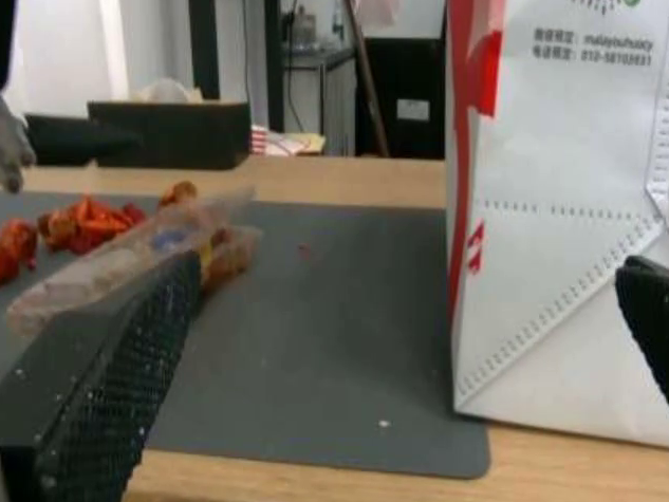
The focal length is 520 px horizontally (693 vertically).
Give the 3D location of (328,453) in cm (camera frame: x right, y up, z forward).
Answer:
(-0.3, -8.6, 29.1)

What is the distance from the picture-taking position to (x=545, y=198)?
0.820ft

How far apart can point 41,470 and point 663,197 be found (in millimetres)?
260

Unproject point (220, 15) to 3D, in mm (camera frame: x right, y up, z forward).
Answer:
(-254, 396, 1156)

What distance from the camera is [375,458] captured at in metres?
0.29

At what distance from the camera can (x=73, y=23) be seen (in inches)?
34.00

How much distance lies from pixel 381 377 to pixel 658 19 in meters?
0.23

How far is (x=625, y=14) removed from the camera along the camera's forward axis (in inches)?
8.68

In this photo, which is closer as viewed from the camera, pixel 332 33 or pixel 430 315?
pixel 430 315

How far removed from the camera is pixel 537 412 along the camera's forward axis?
28.7 cm

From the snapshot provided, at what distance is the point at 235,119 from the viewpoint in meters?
0.82

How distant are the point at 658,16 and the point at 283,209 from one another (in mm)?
475

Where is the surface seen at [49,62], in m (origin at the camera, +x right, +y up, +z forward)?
(-0.485, 0.241, 0.892)

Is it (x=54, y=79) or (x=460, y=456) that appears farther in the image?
(x=54, y=79)

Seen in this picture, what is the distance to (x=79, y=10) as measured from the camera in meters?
0.85

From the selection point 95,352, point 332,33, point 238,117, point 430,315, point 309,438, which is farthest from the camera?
point 332,33

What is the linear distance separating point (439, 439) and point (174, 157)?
0.64 m

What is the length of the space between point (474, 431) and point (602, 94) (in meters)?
0.16

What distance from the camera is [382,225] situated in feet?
1.98

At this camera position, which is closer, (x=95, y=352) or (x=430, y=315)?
(x=95, y=352)

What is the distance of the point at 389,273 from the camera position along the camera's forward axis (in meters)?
0.49

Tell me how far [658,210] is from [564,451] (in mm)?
111

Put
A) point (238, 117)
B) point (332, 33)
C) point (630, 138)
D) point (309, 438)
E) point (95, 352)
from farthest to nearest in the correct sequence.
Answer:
1. point (332, 33)
2. point (238, 117)
3. point (309, 438)
4. point (630, 138)
5. point (95, 352)
